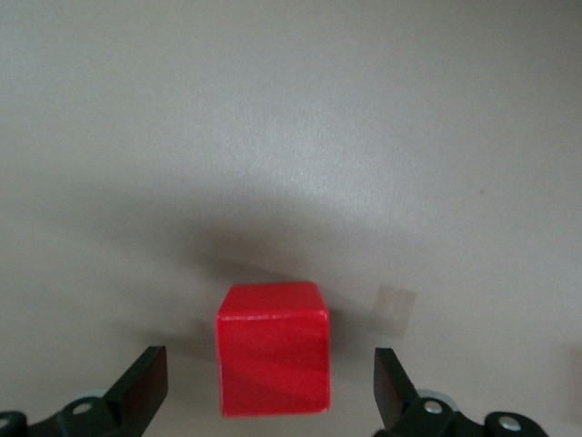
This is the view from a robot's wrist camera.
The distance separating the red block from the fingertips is 1 inch.
